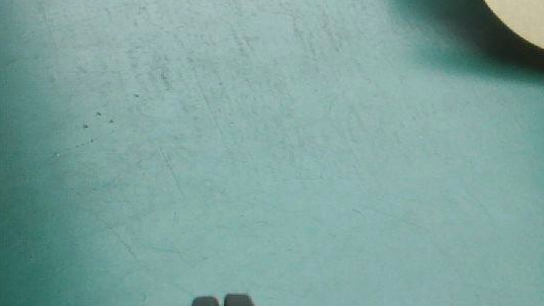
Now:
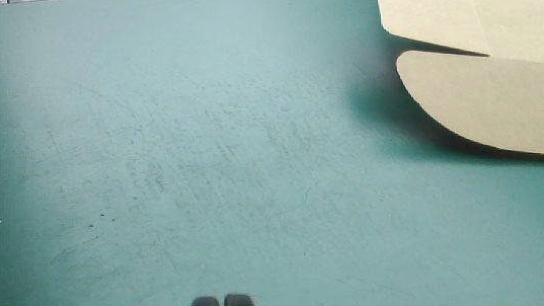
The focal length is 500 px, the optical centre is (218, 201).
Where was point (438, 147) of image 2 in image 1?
[486, 56]
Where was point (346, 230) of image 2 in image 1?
[371, 152]
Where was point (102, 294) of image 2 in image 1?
[97, 208]
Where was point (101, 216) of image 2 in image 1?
[97, 115]
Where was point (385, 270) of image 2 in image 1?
[407, 201]
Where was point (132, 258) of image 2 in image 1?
[130, 169]
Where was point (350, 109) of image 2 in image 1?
[392, 0]
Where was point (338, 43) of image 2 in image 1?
out of view
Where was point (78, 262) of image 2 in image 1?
[71, 169]
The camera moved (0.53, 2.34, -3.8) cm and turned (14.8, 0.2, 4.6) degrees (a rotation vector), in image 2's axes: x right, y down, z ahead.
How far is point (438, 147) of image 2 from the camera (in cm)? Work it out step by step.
In image 1: (486, 56)
Lens distortion: small
Without the rotation = (486, 56) rotated by (-14.8, -0.2, -4.6) degrees = (465, 169)
Parallax in x = 465 - 438 = 27 px
Pixels from centre = 465 - 218 = 247 px
Depth = (focal length × move right - pixels from centre × move ahead) / parallax = (500 × 0.53 - 247 × (-3.8)) / 27 = (265 - (-938.6)) / 27 = 1203.6 / 27 = 44.6 cm
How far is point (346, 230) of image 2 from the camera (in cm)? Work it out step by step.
In image 1: (371, 152)
Lens distortion: small
Without the rotation = (371, 152) rotated by (-14.8, -0.2, -4.6) degrees = (371, 270)
Parallax in y = 270 - 230 = 40 px
Pixels from centre = 270 - 201 = 69 px
Depth = (focal length × move down - pixels from centre × move ahead) / parallax = (500 × 2.34 - 69 × (-3.8)) / 40 = (1170 - (-262.2)) / 40 = 1432.2 / 40 = 35.8 cm
